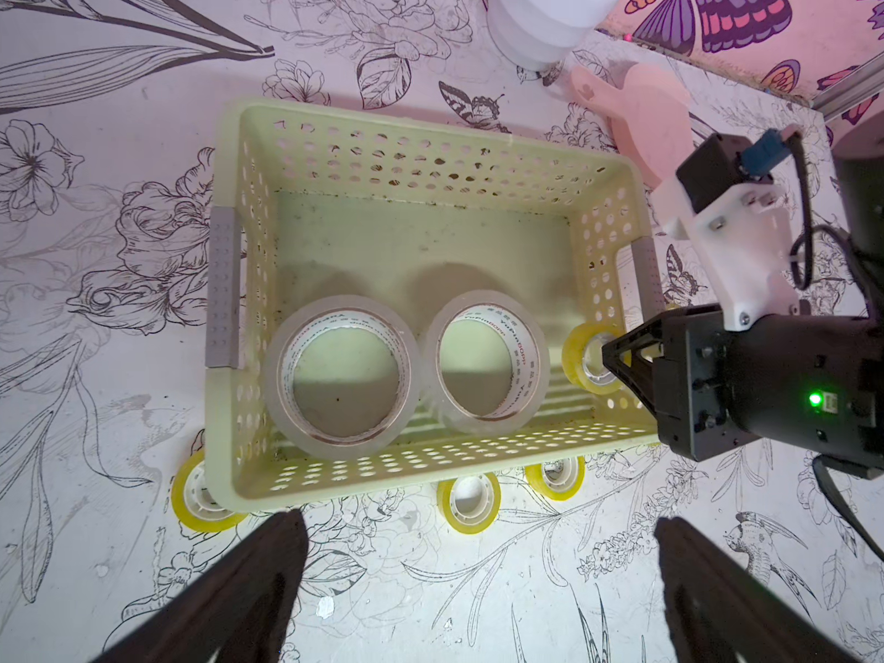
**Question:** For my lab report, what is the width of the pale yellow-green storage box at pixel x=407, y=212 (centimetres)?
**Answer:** About 21.3 cm.

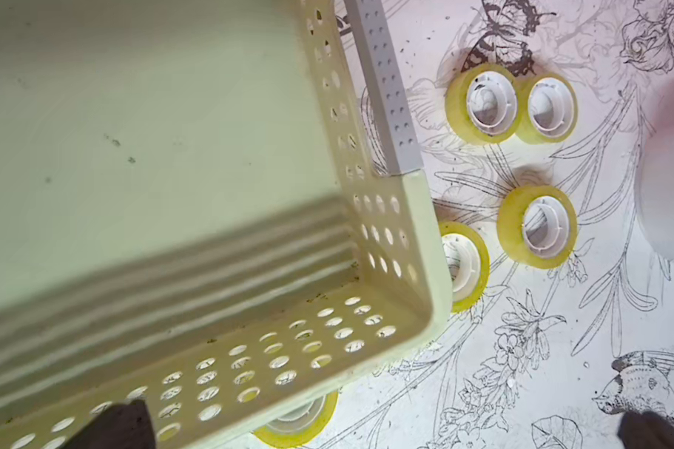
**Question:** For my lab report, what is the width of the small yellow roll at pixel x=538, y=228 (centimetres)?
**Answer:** About 5.2 cm.

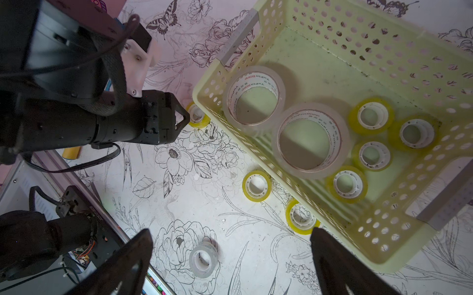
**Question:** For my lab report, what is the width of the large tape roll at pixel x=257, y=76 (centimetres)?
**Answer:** About 9.1 cm.

